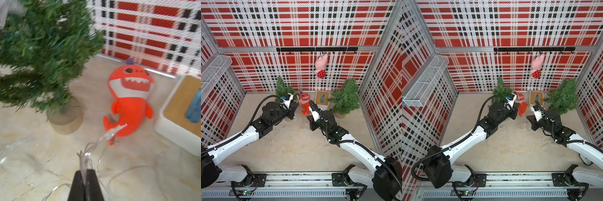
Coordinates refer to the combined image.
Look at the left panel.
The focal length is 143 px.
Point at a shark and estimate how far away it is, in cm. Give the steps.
Location: (130, 107)
Opposite edges: (125, 136), (134, 64)
Size in pixels = sqrt((134 - 125)^2 + (136 - 64)^2) = 73 px
Real size: about 18.5 cm
Depth = focal length * real size / size in pixels = 143 * 18.5 / 73 = 36.2 cm
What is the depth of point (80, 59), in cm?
22.0
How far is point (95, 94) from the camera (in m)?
0.477
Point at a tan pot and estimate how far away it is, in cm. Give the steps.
Location: (65, 119)
Opposite edges: (51, 125), (82, 110)
Size in pixels = sqrt((82 - 51)^2 + (125 - 110)^2) = 34 px
Real size: about 8.9 cm
Depth = focal length * real size / size in pixels = 143 * 8.9 / 34 = 37.4 cm
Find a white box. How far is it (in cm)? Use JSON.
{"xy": [180, 139], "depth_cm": 33.5}
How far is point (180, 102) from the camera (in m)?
0.357
